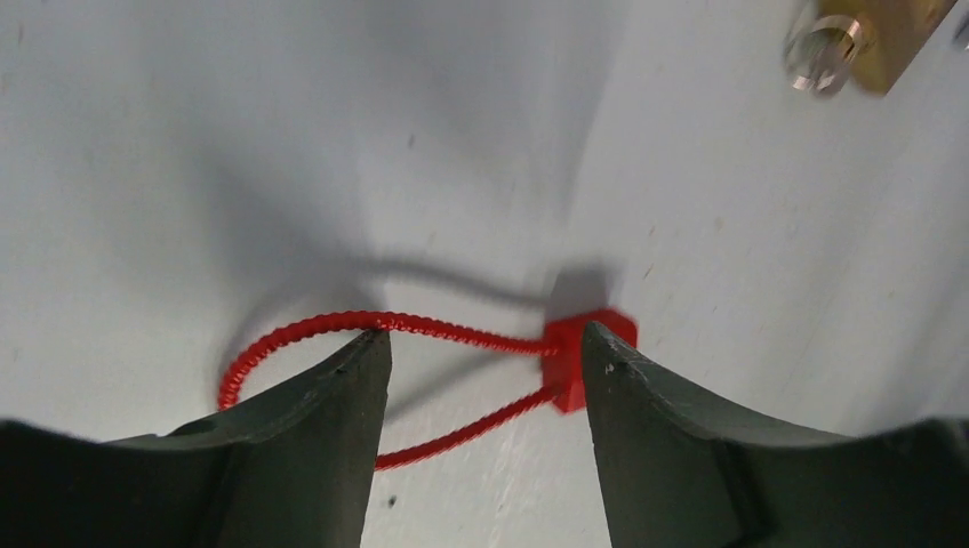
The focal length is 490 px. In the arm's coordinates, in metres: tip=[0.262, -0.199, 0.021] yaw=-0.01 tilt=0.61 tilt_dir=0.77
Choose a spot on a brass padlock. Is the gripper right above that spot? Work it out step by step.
Brass padlock: at (863, 39)
Where the gripper would land: (462, 313)
Offset right in the picture ~ 0.150 m
Offset up in the picture ~ 0.081 m
Picture right, in the arm's axes = (cos(yaw), sin(yaw)) = (cos(-0.01), sin(-0.01)) = (1.000, -0.010)
Picture up, in the arm's axes = (-sin(yaw), cos(yaw)) = (0.010, 1.000)
Move = offset right * picture right + offset up * picture up = 0.150 * (1.000, -0.010) + 0.081 * (0.010, 1.000) = (0.151, 0.080) m
New position = tip + move = (0.262, -0.199) + (0.151, 0.080) = (0.413, -0.119) m
Distance to move = sqrt(0.151**2 + 0.080**2) = 0.171 m
Lined up (within 0.02 m)? 0.171 >= 0.02, so no
